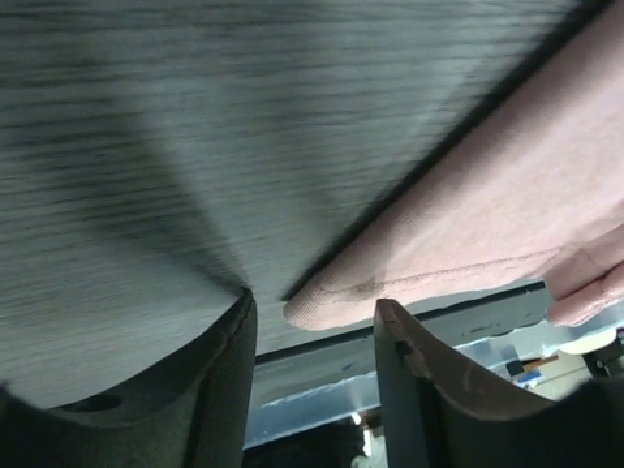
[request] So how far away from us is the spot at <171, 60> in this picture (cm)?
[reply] about 6.1 centimeters
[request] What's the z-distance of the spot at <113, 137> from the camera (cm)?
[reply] about 7.0 centimeters
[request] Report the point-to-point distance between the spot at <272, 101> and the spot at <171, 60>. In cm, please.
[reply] about 1.7 centimeters
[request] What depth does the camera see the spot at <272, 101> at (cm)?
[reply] about 7.3 centimeters
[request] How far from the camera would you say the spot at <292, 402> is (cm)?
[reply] about 36.3 centimeters
